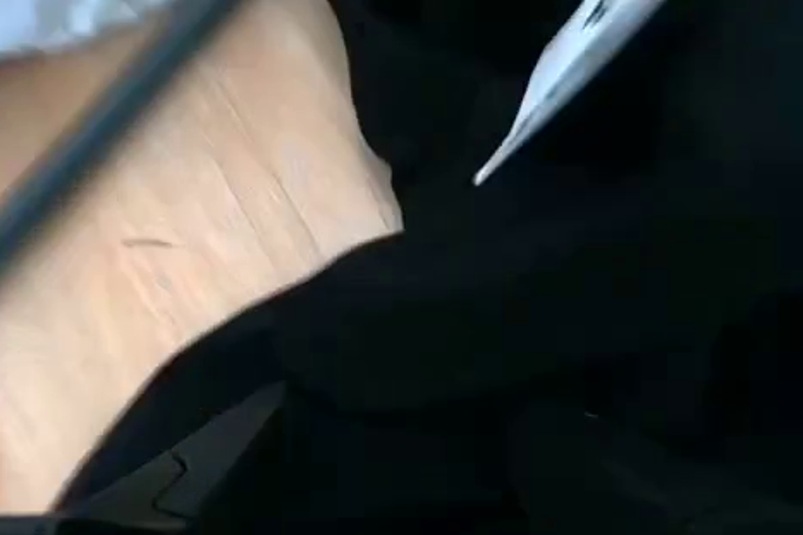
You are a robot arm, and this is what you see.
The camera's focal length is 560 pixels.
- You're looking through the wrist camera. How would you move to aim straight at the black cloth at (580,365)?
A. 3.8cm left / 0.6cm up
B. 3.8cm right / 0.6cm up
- B
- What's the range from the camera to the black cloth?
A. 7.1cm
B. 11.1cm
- B
